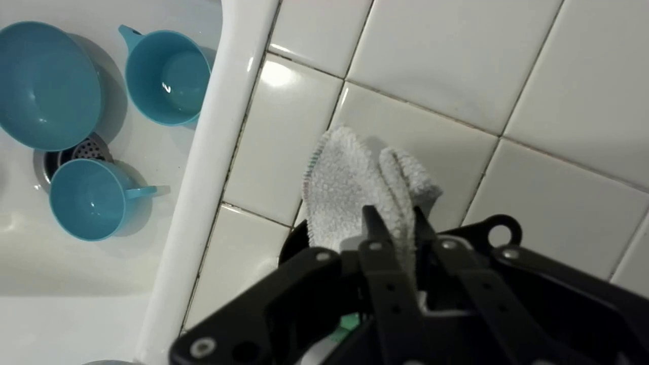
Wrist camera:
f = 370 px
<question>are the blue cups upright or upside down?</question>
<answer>upright</answer>
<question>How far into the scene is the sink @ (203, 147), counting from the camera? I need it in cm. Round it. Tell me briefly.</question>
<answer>Maybe 27 cm.</answer>
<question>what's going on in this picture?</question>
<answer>a black gripper is over a white tiled counter with a pale cloth, next to a white sink with blue dishes in it.</answer>
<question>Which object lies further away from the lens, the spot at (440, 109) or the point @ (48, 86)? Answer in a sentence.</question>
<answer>That's the point @ (48, 86).</answer>
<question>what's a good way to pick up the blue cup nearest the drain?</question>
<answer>grip it by its handle or rim and lift it straight up.</answer>
